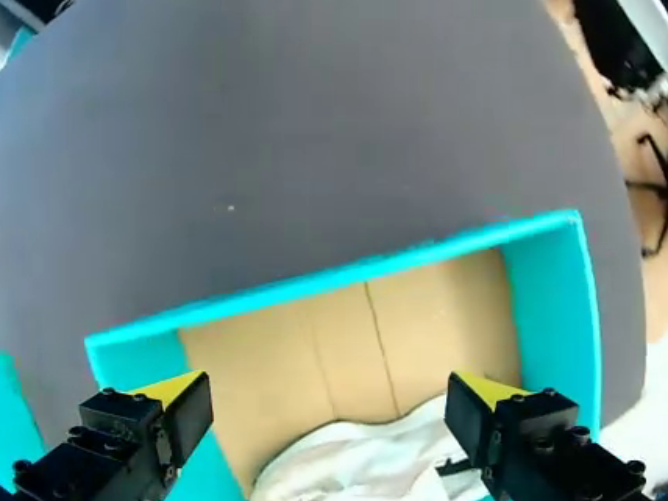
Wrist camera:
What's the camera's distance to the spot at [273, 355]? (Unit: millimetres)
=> It's about 321 millimetres away.
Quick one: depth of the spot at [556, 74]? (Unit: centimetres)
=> Approximately 31.6 centimetres.
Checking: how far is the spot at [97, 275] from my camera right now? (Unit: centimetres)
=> It's 34.1 centimetres away.
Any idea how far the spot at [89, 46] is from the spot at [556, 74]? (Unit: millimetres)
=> About 707 millimetres, straight-line.
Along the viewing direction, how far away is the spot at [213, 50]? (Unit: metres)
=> That's 0.339 metres.
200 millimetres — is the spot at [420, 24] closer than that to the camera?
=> Nope.
